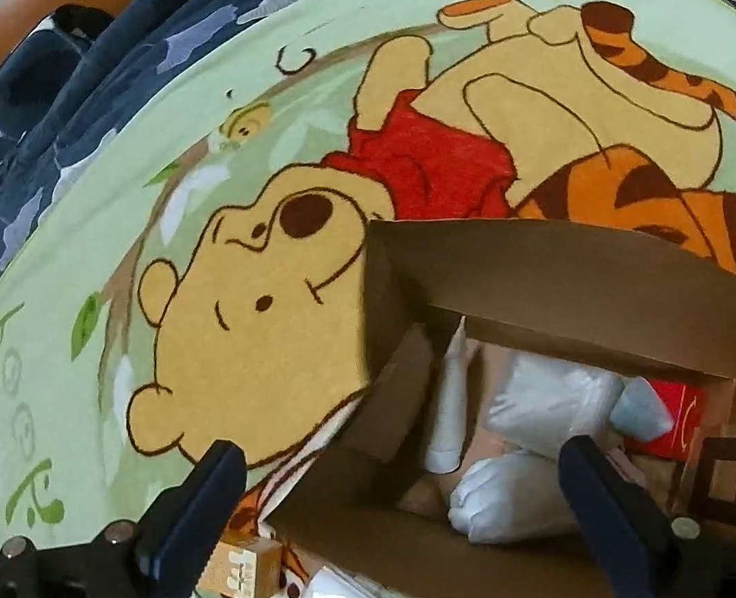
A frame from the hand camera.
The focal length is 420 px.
With the surface at (175, 573) set to zero depth, the surface at (187, 267) sits at 14.2 inches.
The range from the camera to the surface at (147, 281) is 17.5 inches.
Of the surface at (55, 347) and the surface at (537, 292), the one nearer the lens is the surface at (537, 292).
The distance between the camera and the surface at (726, 509) comes out to 5.5 inches.
